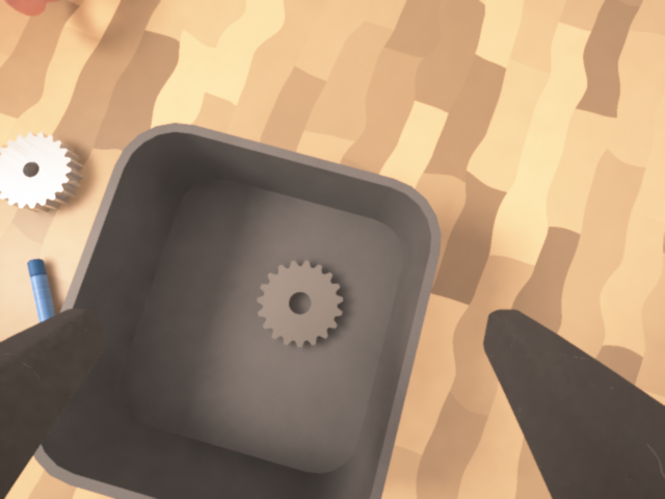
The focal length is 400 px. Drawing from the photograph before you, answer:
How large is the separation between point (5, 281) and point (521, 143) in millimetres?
314

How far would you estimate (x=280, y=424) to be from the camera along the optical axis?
217 millimetres

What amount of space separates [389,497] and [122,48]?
0.31 meters

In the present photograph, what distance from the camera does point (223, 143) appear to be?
0.574ft

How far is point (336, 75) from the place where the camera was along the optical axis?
249 mm

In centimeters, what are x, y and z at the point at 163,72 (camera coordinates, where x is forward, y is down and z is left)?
(24.9, -11.0, 10.5)

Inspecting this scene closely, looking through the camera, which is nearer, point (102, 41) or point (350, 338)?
point (350, 338)

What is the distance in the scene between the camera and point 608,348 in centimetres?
22.7

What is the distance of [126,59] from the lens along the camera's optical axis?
250 millimetres

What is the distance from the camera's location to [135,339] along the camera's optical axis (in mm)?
222

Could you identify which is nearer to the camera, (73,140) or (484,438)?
(484,438)

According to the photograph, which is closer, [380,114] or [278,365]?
[278,365]

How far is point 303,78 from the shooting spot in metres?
0.25

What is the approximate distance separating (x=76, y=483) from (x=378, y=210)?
0.17m

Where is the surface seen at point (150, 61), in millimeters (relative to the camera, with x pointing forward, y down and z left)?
(249, -117, 114)

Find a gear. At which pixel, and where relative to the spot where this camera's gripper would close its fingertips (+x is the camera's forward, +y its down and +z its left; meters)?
(282, 308), offset (0.109, 0.010, 0.017)

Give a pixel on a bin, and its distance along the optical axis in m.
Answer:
[207,341], 0.223 m

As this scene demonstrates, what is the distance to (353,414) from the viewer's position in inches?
8.57

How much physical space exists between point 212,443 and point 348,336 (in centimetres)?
9.3
